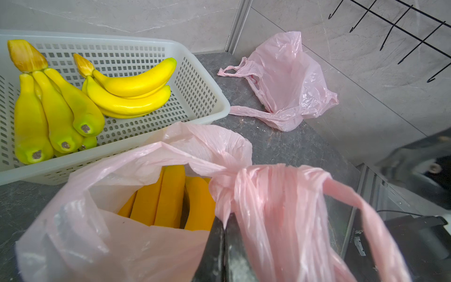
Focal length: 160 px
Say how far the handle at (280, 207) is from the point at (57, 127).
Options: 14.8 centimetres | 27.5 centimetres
27.5 centimetres
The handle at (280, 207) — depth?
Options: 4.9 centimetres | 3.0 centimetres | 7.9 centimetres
7.9 centimetres
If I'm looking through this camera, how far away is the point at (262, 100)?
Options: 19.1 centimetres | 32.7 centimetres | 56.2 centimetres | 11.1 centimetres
56.2 centimetres
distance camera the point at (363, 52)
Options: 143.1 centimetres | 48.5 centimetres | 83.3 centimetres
48.5 centimetres
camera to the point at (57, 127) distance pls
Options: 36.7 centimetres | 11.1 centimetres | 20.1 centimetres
20.1 centimetres
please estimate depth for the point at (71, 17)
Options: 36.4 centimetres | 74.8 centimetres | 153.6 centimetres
36.4 centimetres
